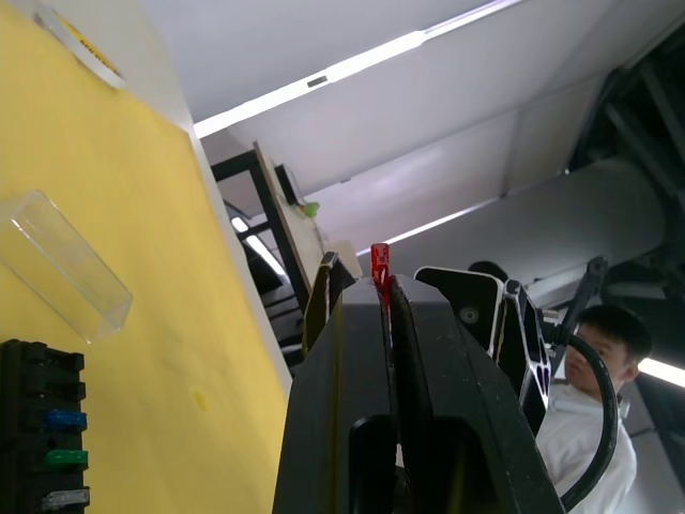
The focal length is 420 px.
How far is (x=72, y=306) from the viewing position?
0.805 feet

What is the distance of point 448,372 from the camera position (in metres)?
0.06

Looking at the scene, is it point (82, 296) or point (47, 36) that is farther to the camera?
point (47, 36)

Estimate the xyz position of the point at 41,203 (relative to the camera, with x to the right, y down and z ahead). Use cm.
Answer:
(-18.2, -3.2, 25.3)

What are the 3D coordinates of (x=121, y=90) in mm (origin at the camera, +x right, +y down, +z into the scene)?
(-242, -183, 462)

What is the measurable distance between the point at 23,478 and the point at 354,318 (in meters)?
0.16

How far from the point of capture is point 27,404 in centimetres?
16.5

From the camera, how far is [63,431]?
0.18 m

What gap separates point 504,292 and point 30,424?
19.5 centimetres

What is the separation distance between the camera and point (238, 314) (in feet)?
1.78

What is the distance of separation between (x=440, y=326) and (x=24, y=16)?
0.43 metres

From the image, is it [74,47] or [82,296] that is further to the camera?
[74,47]

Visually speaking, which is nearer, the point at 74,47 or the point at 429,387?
the point at 429,387

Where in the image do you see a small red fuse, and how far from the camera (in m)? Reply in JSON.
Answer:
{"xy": [379, 263], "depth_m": 0.101}

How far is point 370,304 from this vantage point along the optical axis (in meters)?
0.08

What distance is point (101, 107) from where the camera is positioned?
400mm

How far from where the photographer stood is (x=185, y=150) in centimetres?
60.3

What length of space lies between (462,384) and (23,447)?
0.570ft

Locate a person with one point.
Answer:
(604, 343)

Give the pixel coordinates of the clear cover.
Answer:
(59, 268)
